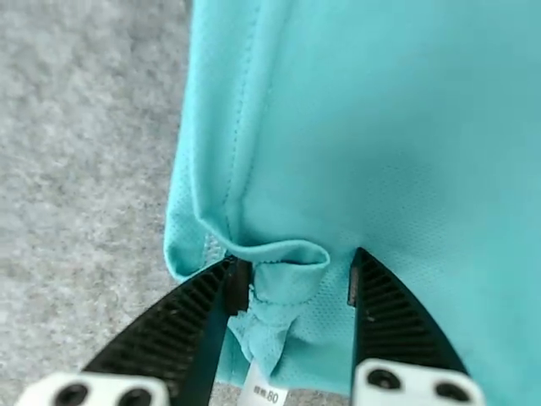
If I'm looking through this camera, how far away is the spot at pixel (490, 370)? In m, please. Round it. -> 0.15 m from the camera.
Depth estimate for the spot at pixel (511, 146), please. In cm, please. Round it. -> About 10 cm.
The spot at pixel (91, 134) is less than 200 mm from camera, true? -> Yes.
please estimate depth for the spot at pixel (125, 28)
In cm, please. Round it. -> Around 9 cm.
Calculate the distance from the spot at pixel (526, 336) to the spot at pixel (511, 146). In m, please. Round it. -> approx 0.08 m
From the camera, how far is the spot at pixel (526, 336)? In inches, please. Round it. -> 5 in or so.
